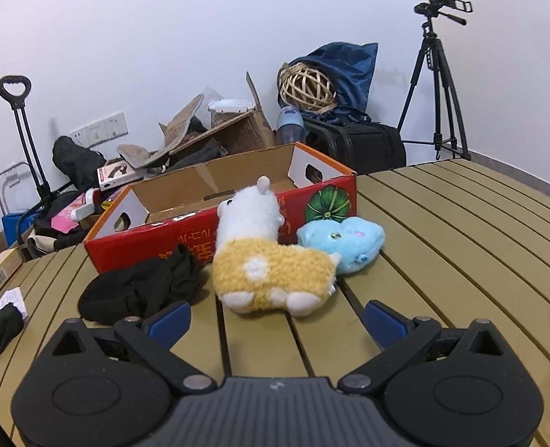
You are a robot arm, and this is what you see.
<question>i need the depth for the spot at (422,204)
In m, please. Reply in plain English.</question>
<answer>The camera is 0.364 m from the spot at (422,204).</answer>
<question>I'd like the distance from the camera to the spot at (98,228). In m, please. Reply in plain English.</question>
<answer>0.300 m or so.</answer>
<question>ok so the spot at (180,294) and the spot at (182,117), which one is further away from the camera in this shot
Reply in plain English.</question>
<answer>Farther: the spot at (182,117)</answer>
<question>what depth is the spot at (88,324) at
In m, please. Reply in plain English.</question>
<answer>Maybe 0.239 m.</answer>
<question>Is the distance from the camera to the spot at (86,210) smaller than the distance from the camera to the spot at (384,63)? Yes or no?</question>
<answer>Yes.</answer>
